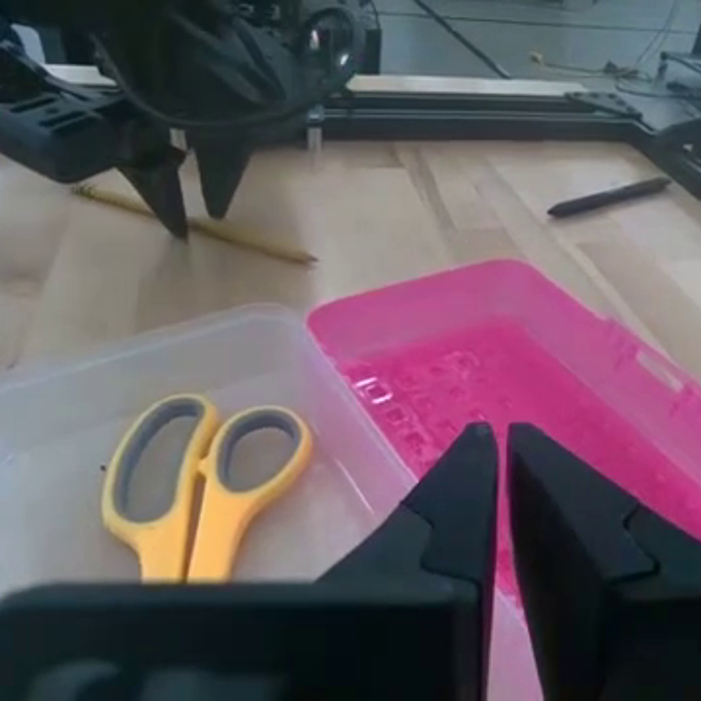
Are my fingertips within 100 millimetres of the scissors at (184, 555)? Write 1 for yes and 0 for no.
0
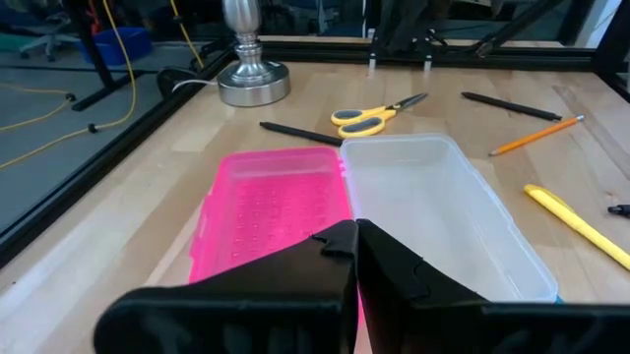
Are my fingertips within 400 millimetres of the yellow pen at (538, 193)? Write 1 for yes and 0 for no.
1
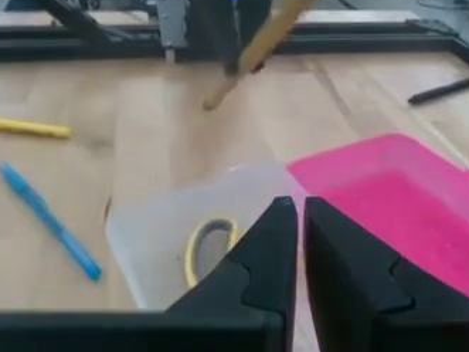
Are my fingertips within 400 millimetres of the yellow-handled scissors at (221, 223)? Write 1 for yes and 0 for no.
1
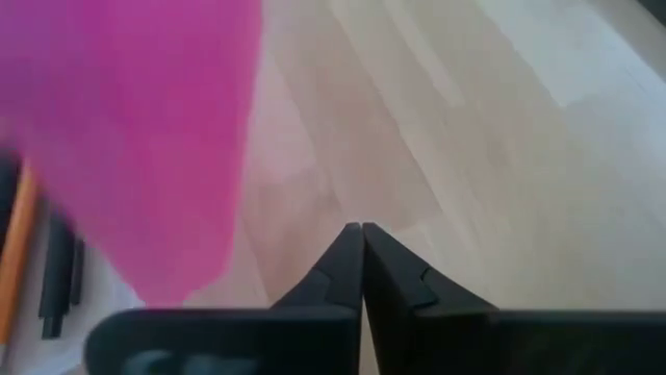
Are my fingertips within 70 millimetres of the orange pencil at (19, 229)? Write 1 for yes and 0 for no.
0
